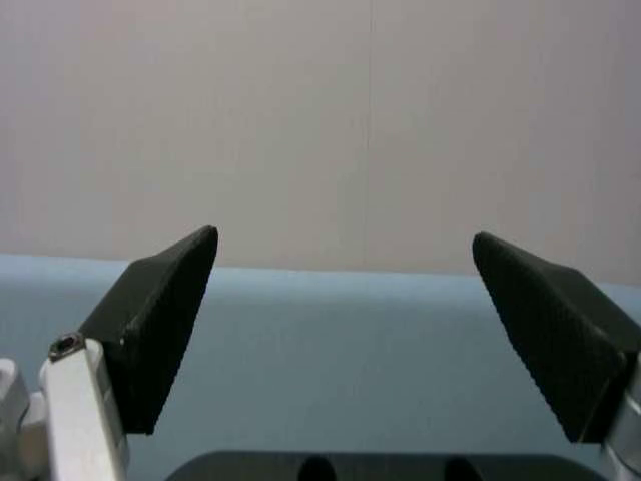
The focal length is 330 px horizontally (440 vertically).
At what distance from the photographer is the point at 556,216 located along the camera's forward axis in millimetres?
751

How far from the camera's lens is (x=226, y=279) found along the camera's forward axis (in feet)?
2.394

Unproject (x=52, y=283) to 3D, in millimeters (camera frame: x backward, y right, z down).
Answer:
(-736, -607, 69)

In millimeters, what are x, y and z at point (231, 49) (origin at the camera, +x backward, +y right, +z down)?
(-786, -208, -353)

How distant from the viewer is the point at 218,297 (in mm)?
703

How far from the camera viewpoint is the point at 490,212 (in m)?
0.766

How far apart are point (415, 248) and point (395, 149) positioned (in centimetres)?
18.4

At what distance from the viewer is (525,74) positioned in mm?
735

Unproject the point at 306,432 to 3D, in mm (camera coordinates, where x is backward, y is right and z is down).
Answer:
(-690, -22, 303)

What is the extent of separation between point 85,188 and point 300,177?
56.1 centimetres

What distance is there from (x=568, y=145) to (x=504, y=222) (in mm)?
191

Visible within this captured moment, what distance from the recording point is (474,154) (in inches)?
29.89

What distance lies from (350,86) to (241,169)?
0.304 metres

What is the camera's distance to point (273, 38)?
0.778 m

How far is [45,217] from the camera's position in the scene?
84.3cm

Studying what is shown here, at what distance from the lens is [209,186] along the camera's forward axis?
2.665 ft

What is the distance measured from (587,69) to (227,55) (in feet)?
2.727

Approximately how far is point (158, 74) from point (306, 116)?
1.241ft
